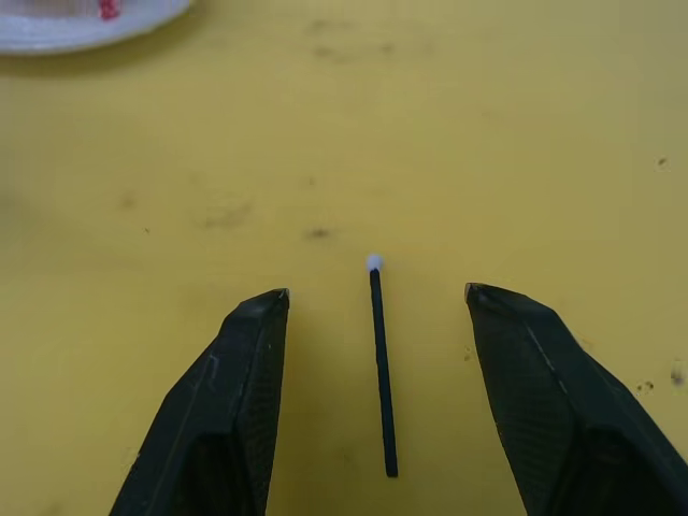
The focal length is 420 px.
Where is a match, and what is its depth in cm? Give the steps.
Position in the image: (383, 366)
Edges: (373, 255), (390, 476)
Size in pixels = √((390 - 373)² + (476 - 255)²) = 222 px
Actual size ≈ 5.7 cm
Depth = focal length · actual size / size in pixels = 420 · 5.7 / 222 = 10.8 cm
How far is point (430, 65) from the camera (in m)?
0.185
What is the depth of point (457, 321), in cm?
11.1
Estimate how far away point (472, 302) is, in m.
0.108
